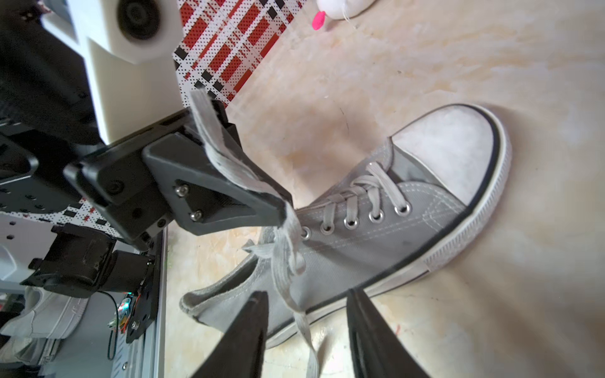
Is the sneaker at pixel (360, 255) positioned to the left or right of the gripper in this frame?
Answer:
Aligning the TCP with the sneaker at pixel (360, 255) requires a shift to the right.
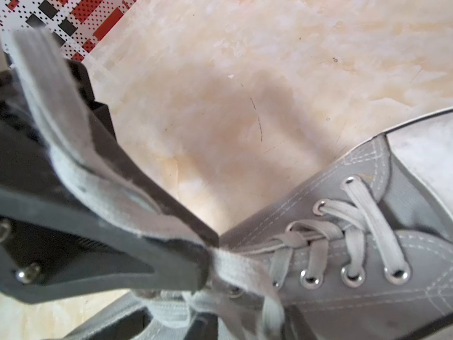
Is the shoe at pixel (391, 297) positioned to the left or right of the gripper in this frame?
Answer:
Aligning the TCP with the shoe at pixel (391, 297) requires a shift to the right.
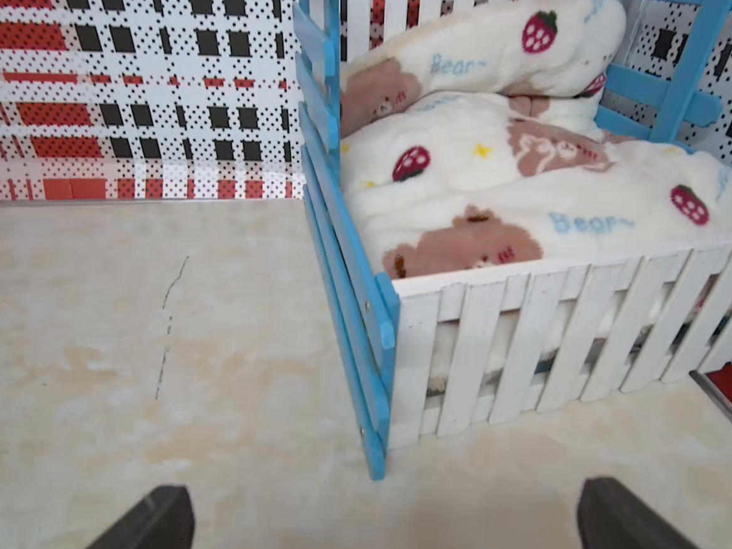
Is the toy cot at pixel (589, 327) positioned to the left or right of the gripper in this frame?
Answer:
Aligning the TCP with the toy cot at pixel (589, 327) requires a shift to the right.
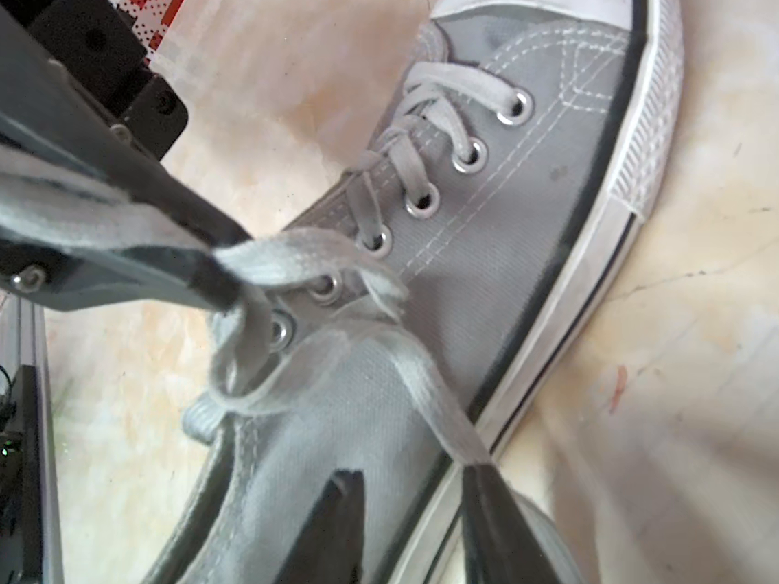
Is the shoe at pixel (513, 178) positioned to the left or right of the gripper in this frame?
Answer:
Aligning the TCP with the shoe at pixel (513, 178) requires a shift to the right.
